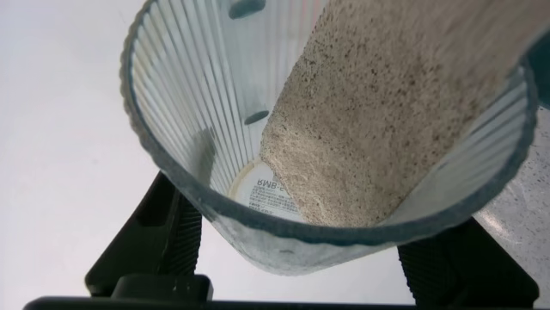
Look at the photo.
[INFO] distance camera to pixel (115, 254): 7.0 cm
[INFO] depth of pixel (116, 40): 31.1 cm
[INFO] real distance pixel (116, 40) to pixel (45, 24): 7.5 cm
